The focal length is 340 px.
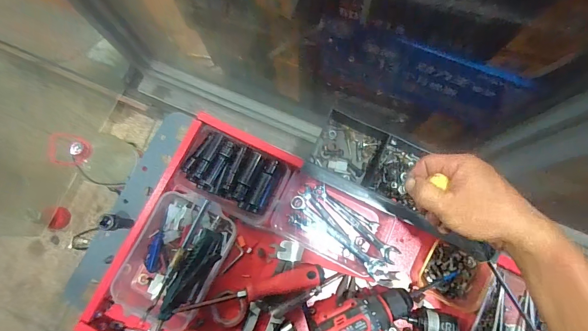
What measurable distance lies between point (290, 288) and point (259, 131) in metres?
0.65

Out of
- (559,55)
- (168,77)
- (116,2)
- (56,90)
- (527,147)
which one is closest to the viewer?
(559,55)

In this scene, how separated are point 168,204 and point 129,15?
2.136 feet

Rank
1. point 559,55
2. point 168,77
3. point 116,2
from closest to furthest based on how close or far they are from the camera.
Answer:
point 559,55, point 116,2, point 168,77

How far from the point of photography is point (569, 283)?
0.867ft

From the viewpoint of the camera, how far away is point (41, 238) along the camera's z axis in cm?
116.1

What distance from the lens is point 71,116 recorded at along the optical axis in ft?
4.56

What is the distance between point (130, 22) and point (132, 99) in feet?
1.33

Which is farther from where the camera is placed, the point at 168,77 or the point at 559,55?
the point at 168,77

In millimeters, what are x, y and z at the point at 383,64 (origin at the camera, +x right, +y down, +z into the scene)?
(170, -192, 649)

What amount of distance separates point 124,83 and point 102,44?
18.2 cm

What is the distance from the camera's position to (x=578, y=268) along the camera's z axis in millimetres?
264

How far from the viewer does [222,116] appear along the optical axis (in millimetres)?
1103

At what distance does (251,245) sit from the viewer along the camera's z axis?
54.1cm

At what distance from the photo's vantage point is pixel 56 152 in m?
0.93

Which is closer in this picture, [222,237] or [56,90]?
[222,237]

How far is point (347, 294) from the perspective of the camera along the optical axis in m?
0.51

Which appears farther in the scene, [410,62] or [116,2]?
[116,2]

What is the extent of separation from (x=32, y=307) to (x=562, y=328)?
1.53 metres

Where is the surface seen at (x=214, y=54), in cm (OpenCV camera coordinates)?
(-22.6, -31.7, 97.5)

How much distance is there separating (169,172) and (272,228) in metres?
0.18

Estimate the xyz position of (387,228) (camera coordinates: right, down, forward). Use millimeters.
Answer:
(146, 99, 536)

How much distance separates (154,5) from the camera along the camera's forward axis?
113.6 cm
